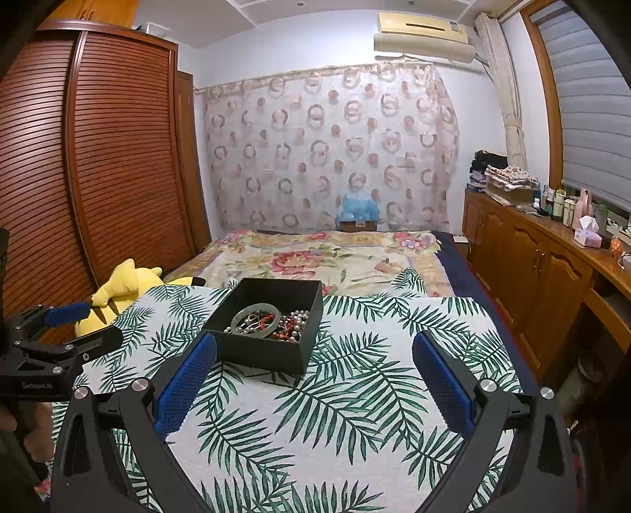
In terms of distance to the camera, between the spot at column 316, row 135 and the spot at column 201, row 226 the larger belongs to the spot at column 201, row 226.
The z-distance from the camera to the spot at column 208, row 134 is 1.97 m.
The distance of the spot at column 316, row 135 from the spot at column 208, row 134 is about 1.07 m.
In the depth comparison of the spot at column 157, row 320 and the spot at column 376, row 369, the closer one is the spot at column 376, row 369.
Taking depth into account, the spot at column 444, row 168 and the spot at column 201, row 226 are 2.33 m apart.
Measured from the camera, the spot at column 444, row 168 is 1.74 m away.
